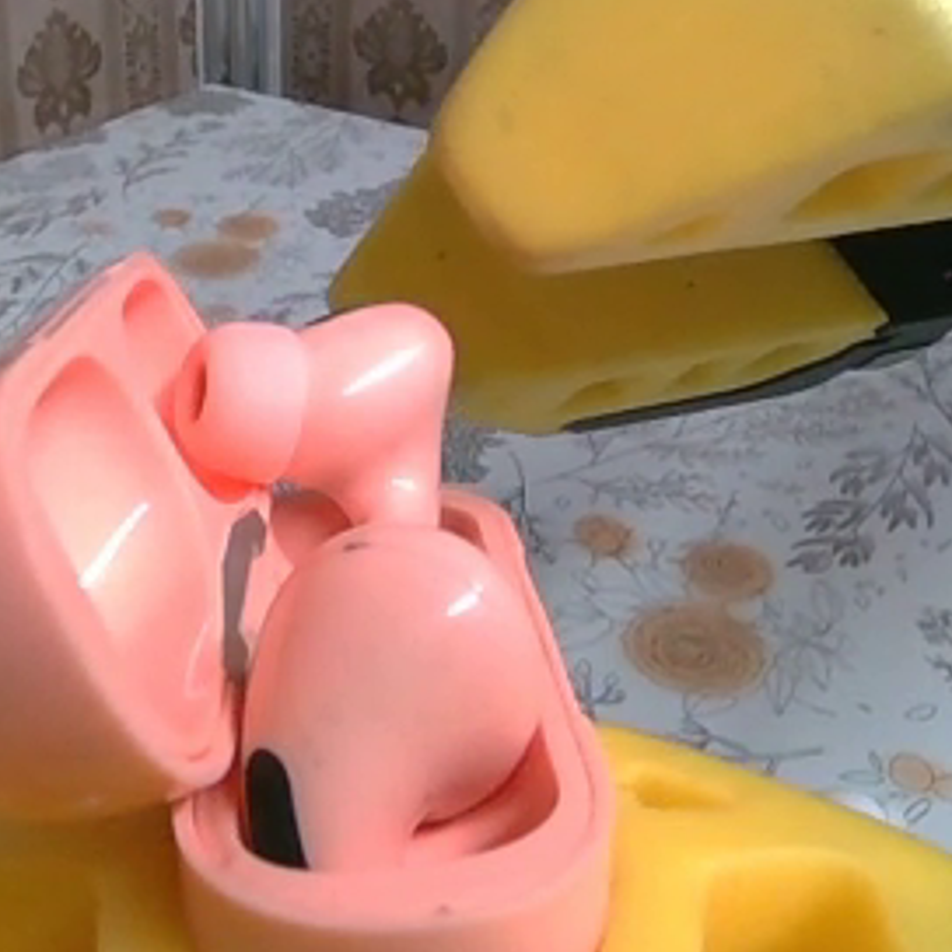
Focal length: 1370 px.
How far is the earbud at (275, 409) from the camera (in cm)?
9.2
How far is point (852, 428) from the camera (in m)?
0.496
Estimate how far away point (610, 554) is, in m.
0.424
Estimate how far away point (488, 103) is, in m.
0.104
